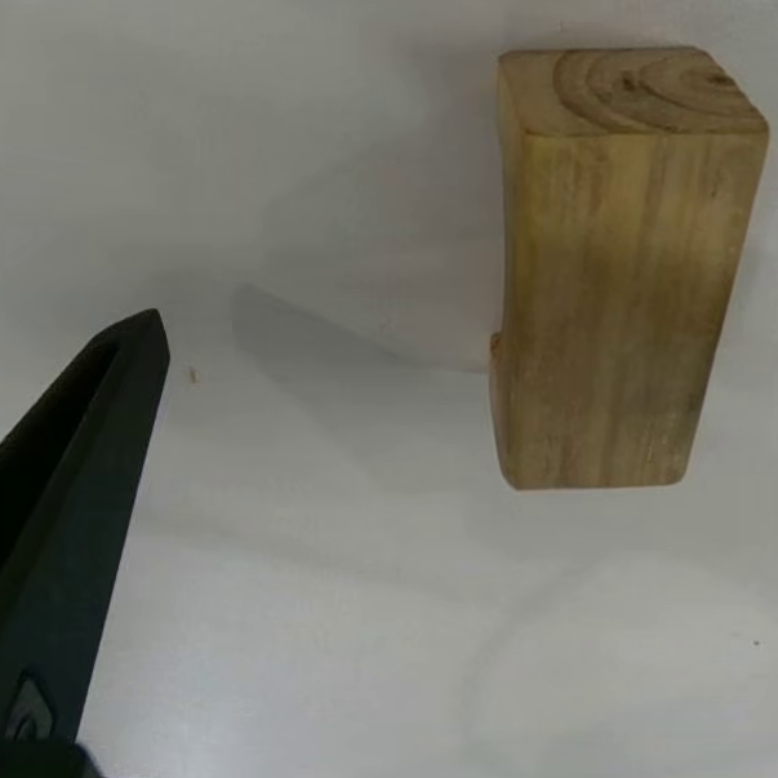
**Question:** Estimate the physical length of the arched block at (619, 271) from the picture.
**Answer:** Around 65 mm long.

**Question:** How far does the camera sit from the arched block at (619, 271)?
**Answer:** 107 mm or so.

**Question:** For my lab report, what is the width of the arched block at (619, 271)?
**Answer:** Something like 30 mm.

